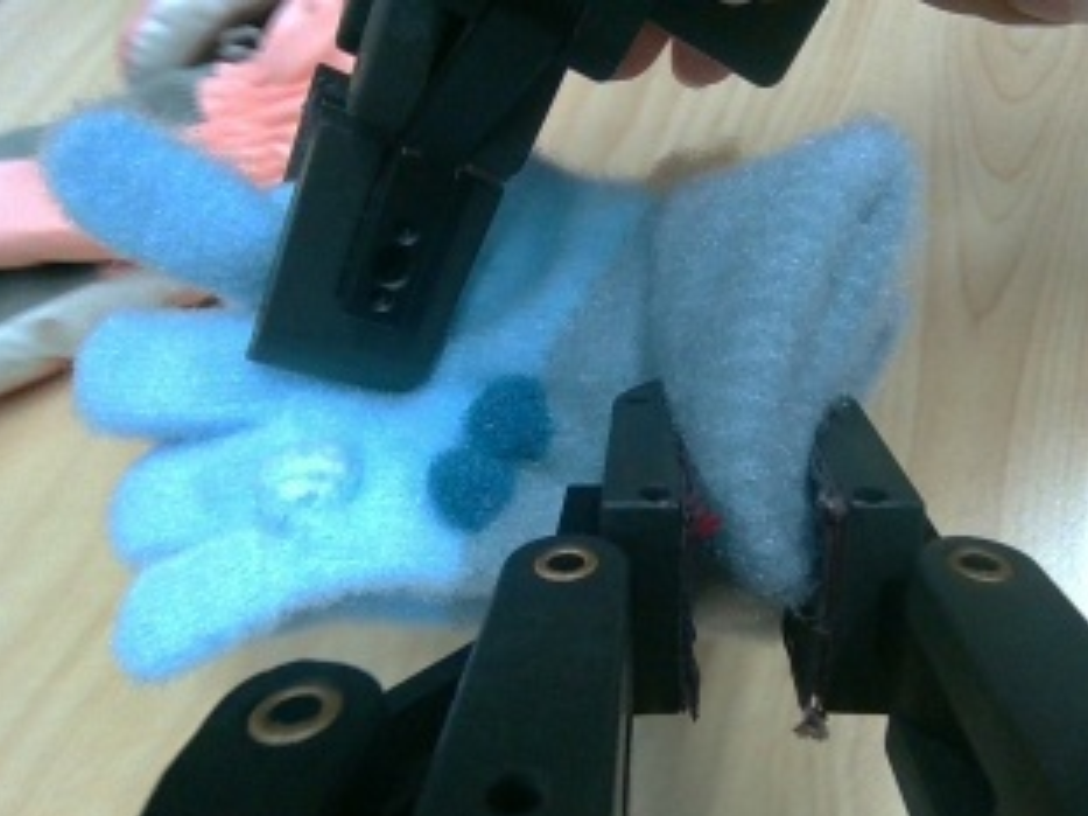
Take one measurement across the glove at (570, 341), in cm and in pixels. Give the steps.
Physical span ≈ 12.3 cm
Edges: (79, 403), (899, 300)
Apparent span = √((899 − 79)² + (403 − 300)²) = 826 px
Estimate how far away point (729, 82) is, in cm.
24.0
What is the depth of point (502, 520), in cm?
9.6
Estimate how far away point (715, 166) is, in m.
0.22
